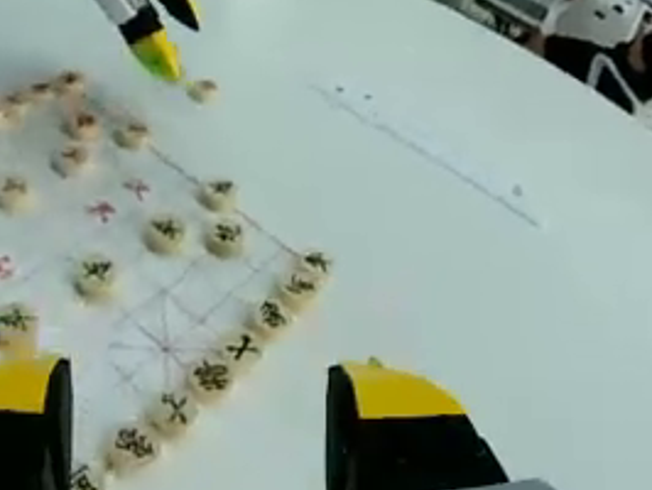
Please tell me the depth of the chessboard at (138, 329) as seen from the camera.
(A) 579 mm (B) 141 mm (C) 286 mm (D) 70 mm
(C)
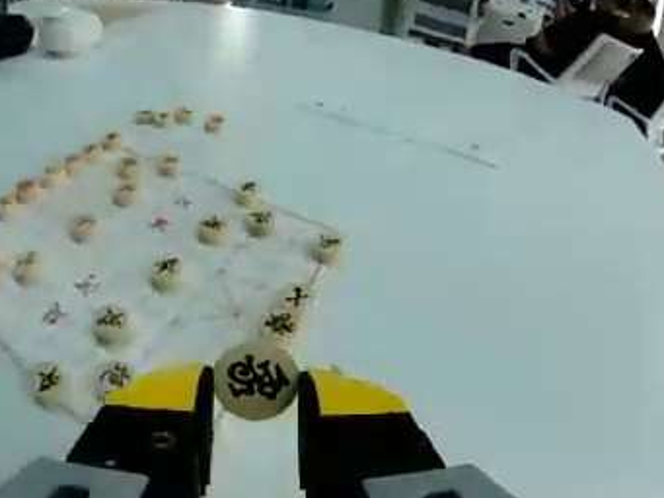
Please tell me the depth of the white desk at (538, 290) as seen from the camera.
(A) 1028 mm (B) 345 mm (C) 595 mm (D) 1774 mm
(B)
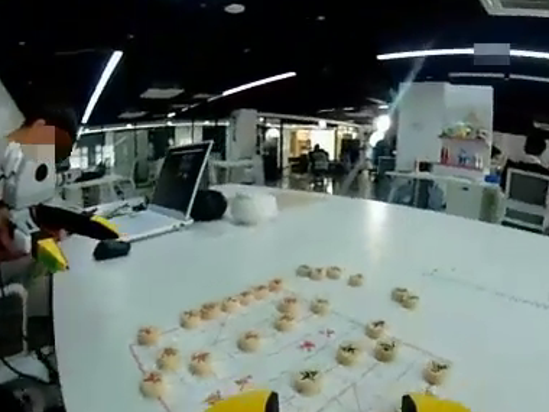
Please tell me the depth of the laptop at (178, 181) as seen from the camera.
(A) 1997 mm (B) 975 mm (C) 476 mm (D) 232 mm
(B)
